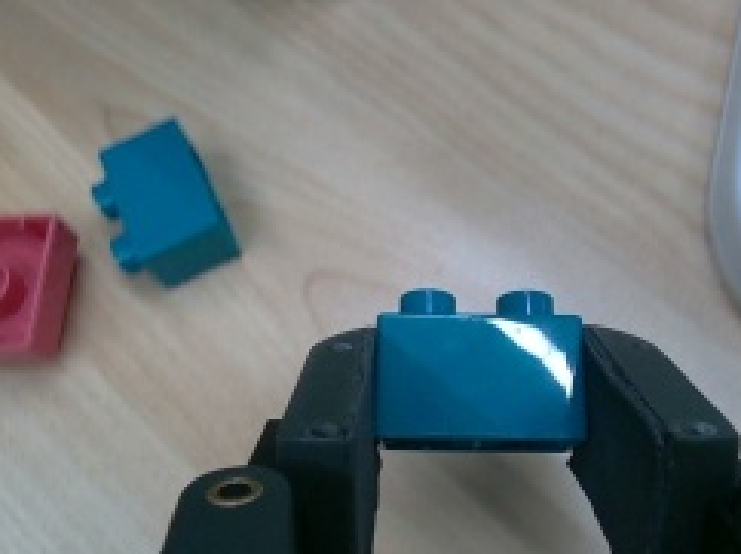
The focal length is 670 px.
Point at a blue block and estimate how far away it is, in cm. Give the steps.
Position in the image: (176, 243)
Endpoints: (127, 138), (188, 278)
Apparent size = sqrt((188 - 127)**2 + (278 - 138)**2) = 153 px
Real size ~ 3.4 cm
Distance = focal length * real size / apparent size = 670 * 3.4 / 153 = 14.9 cm
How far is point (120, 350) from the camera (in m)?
0.148
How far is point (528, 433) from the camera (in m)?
0.094
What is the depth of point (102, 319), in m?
0.151
